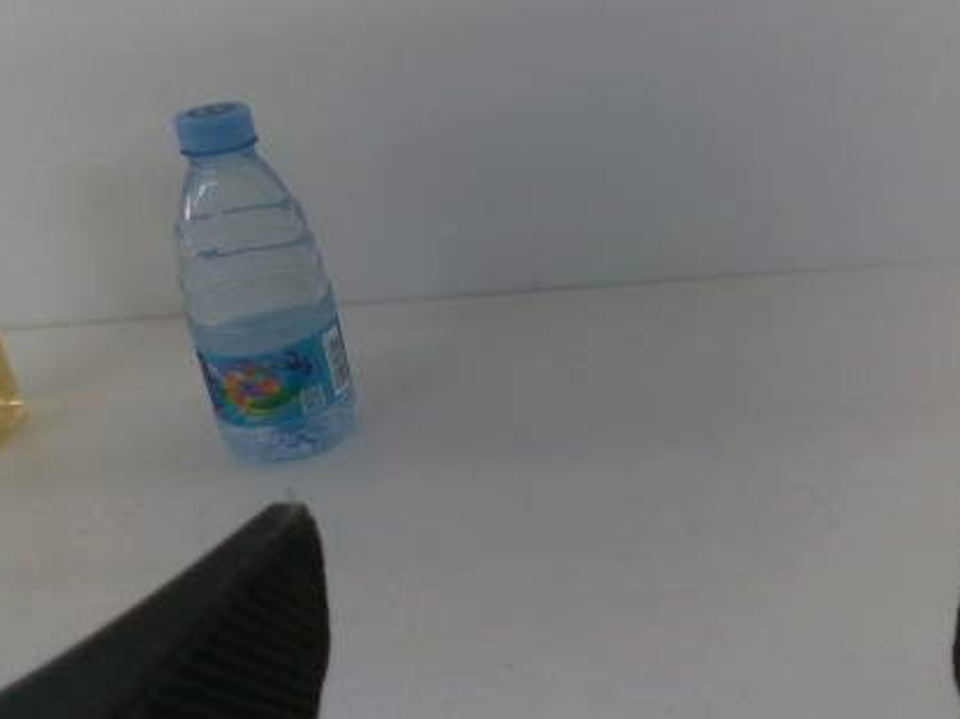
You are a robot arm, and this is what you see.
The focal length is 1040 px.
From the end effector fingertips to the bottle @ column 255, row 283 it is 39 cm.
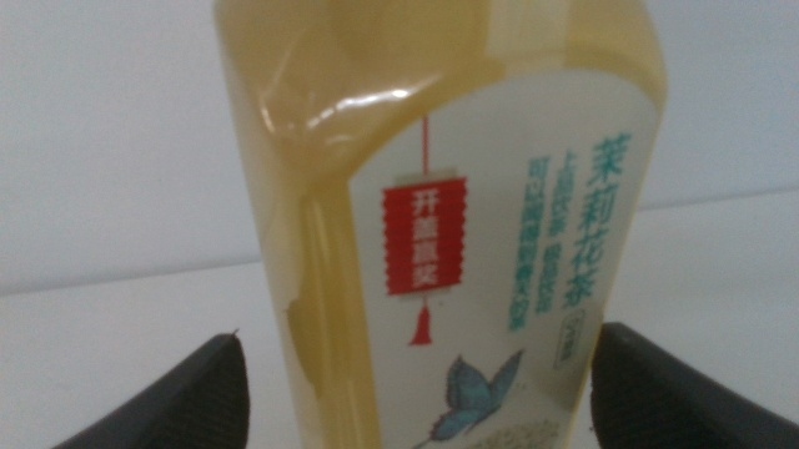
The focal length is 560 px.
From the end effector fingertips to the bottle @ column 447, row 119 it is 7 cm.
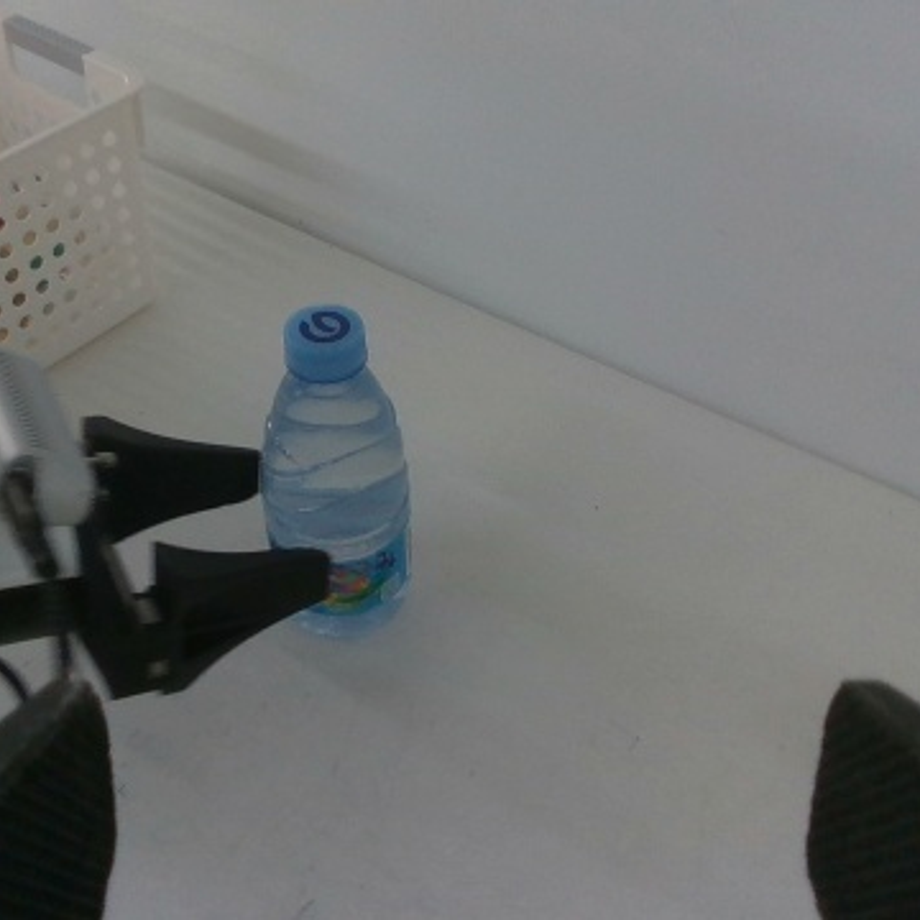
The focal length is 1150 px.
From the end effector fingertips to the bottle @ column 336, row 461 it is 35 cm.
